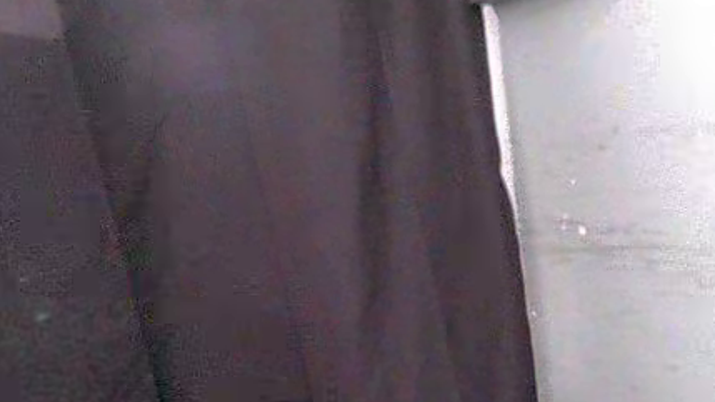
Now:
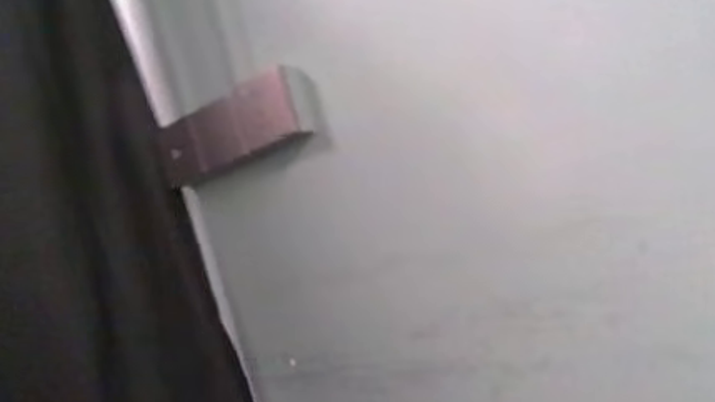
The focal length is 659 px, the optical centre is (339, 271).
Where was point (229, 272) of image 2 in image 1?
[520, 114]
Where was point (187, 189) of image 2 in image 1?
[488, 7]
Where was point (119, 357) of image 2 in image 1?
[383, 193]
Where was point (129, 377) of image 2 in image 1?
[390, 217]
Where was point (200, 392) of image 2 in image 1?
[464, 247]
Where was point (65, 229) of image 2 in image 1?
[347, 39]
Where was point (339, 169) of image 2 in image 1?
out of view
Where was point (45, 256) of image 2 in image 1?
[323, 67]
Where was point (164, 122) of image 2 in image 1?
out of view
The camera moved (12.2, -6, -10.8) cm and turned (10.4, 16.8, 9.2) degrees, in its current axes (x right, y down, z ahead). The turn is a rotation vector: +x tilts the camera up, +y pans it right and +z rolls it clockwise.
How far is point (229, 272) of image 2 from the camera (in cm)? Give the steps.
Same point in image 1: (520, 114)
Lens distortion: small
Corrected for the turn = (520, 114) rotated by (-10.4, -16.8, -9.2) degrees = (304, 230)
Parallax in x = 304 - 229 = 75 px
Pixels from centre = 304 - 339 = -35 px
Depth = (focal length * move right - pixels from centre * move ahead) / parallax = (659 * 12.2 - (-35) * (-10.8)) / 75 = (8039.8 - 378) / 75 = 7661.8 / 75 = 102.2 cm
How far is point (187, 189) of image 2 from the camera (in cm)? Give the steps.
Same point in image 1: (488, 7)
Lens distortion: small
Corrected for the turn = (488, 7) rotated by (-10.4, -16.8, -9.2) degrees = (258, 137)
Parallax in x = 258 - 187 = 71 px
Pixels from centre = 258 - 339 = -81 px
Depth = (focal length * move right - pixels from centre * move ahead) / parallax = (659 * 12.2 - (-81) * (-10.8)) / 71 = (8039.8 - 874.8) / 71 = 7165 / 71 = 100.9 cm
